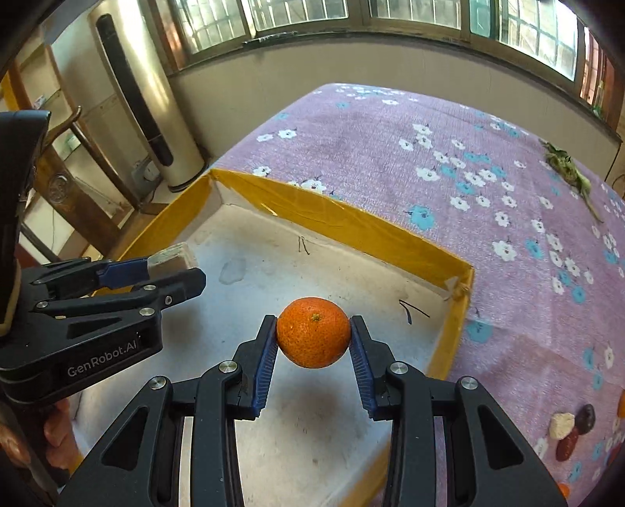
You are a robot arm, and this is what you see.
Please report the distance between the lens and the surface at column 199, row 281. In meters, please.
~0.143 meters
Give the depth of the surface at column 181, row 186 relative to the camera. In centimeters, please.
~161.2 centimeters
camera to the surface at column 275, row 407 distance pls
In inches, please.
~4.9 inches
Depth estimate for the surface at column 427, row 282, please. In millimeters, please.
~150 millimeters
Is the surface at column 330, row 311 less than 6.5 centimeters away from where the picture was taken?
No
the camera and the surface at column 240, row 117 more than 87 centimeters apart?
Yes
